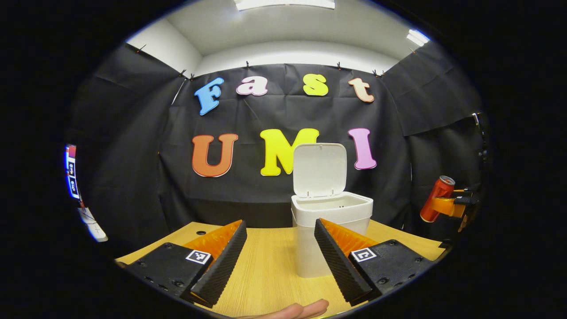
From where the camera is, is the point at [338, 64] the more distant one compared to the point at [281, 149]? Yes
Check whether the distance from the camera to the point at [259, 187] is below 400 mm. No
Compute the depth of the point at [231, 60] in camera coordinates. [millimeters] 899
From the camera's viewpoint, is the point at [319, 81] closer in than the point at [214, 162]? No
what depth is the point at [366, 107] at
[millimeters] 821
